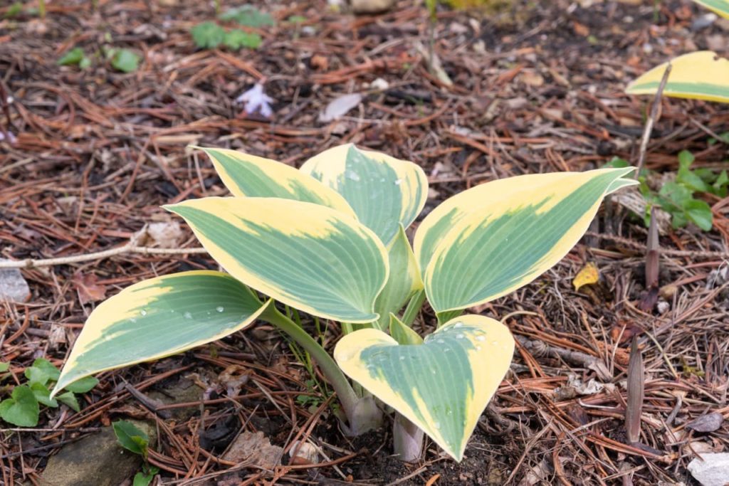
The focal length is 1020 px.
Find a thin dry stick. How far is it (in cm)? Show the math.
Location: (651, 121)
Endpoints: (635, 176), (668, 62)
Size in the image = √((668 − 635)² + (176 − 62)²) = 119 px
Actual size ≈ 9.6 cm
Distance = focal length × actual size ÷ size in the image = 1020 × 9.6 ÷ 119 = 82.3 cm
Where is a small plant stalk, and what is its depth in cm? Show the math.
Location: (334, 375)
Endpoints: (270, 304), (375, 428)
Size in the image = √((375 − 270)² + (428 − 304)²) = 162 px
Actual size ≈ 10.1 cm
Distance = focal length × actual size ÷ size in the image = 1020 × 10.1 ÷ 162 = 63.6 cm
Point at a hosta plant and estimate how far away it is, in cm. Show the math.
Location: (356, 280)
Endpoints: (93, 311), (627, 184)
Size in the image = √((627 − 93)² + (311 − 184)²) = 549 px
Actual size ≈ 32.1 cm
Distance = focal length × actual size ÷ size in the image = 1020 × 32.1 ÷ 549 = 59.6 cm
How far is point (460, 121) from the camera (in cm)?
97.7
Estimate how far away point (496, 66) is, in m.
1.08
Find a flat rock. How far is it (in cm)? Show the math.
Location: (254, 450)
Endpoints: (230, 447), (281, 455)
Size in the image = √((281 − 230)² + (455 − 447)²) = 52 px
Actual size ≈ 3.3 cm
Distance = focal length × actual size ÷ size in the image = 1020 × 3.3 ÷ 52 = 64.7 cm
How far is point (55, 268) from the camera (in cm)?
78.6
